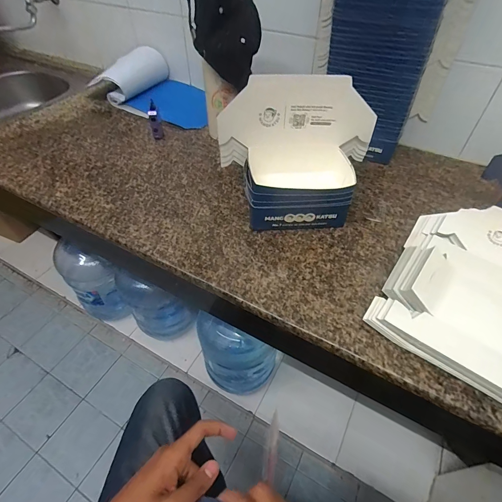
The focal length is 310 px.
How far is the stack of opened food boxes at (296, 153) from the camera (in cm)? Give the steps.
Edges: (217, 121), (376, 121)
Real span ≈ 28.3 cm
Span in pixels = 376 − 217 = 159 px
Depth = focal length × real span ÷ span in pixels = 310 × 28.3 ÷ 159 = 55.2 cm
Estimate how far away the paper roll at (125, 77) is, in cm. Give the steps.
Edges: (88, 87), (157, 50)
Real span ≈ 23.7 cm
Span in pixels = √((157 − 88)² + (87 − 50)²) = 78 px
Depth = focal length × real span ÷ span in pixels = 310 × 23.7 ÷ 78 = 94.2 cm
